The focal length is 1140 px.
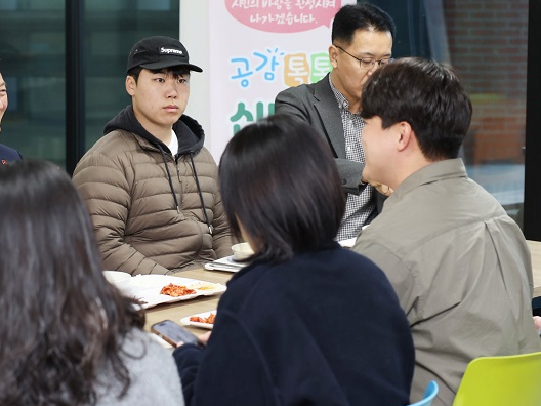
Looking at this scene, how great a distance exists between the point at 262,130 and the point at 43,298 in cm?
57

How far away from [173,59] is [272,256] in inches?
73.8

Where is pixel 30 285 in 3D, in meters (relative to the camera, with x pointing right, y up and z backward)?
(-0.31, -0.11, -1.45)

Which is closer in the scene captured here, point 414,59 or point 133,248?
point 414,59

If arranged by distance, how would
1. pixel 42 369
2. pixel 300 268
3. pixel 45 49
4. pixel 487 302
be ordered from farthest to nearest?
1. pixel 45 49
2. pixel 487 302
3. pixel 300 268
4. pixel 42 369

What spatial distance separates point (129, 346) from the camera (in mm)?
1579

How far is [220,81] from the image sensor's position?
15.9 feet

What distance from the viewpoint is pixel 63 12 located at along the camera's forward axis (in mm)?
6957

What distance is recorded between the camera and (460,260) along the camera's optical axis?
2.21 m

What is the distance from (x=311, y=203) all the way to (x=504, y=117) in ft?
10.9

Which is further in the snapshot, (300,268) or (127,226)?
(127,226)

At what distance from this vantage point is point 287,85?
4.97 m

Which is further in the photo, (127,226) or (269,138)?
(127,226)

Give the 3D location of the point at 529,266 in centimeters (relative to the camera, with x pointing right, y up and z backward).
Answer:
(55, -13, -244)

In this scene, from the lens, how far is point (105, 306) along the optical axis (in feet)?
5.00

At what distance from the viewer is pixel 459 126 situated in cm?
234

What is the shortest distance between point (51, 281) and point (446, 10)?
392cm

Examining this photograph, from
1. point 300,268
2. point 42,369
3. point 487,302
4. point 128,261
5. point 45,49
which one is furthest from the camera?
point 45,49

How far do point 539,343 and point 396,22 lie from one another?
3.06 metres

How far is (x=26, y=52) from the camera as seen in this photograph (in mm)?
7208

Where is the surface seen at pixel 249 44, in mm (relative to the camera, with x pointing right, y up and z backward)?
(-90, 678, -4891)

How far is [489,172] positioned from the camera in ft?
16.6

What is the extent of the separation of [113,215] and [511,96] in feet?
7.24
